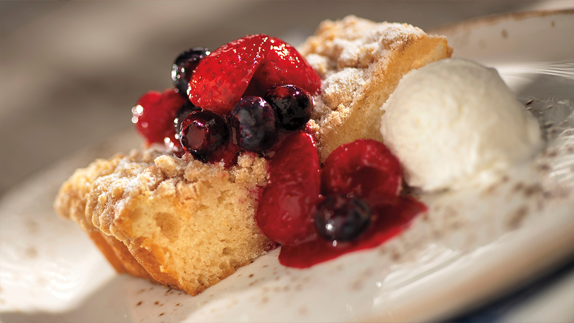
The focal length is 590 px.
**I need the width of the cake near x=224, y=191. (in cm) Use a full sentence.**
Measured across, the cake near x=224, y=191 comes to 5.4 cm.

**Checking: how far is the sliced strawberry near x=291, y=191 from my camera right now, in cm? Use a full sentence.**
The photo places the sliced strawberry near x=291, y=191 at a depth of 14.1 cm.

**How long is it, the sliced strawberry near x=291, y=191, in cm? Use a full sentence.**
In the real world, the longest dimension of the sliced strawberry near x=291, y=191 is about 2.7 cm.

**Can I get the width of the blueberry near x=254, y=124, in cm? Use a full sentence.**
The blueberry near x=254, y=124 is approximately 1.3 cm in width.

